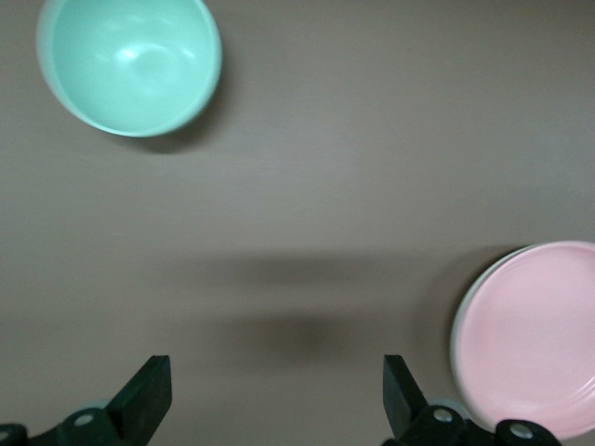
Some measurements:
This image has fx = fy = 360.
> I want to know how far the point at (430,353) is from the point at (518,60). Give it in cm.
30.9
> Estimate the distance between the camera and the point at (430,353). Give it in cm.
37.2
> Tell me the distance from the viewpoint to the point at (518,60). Give it in cm.
35.7
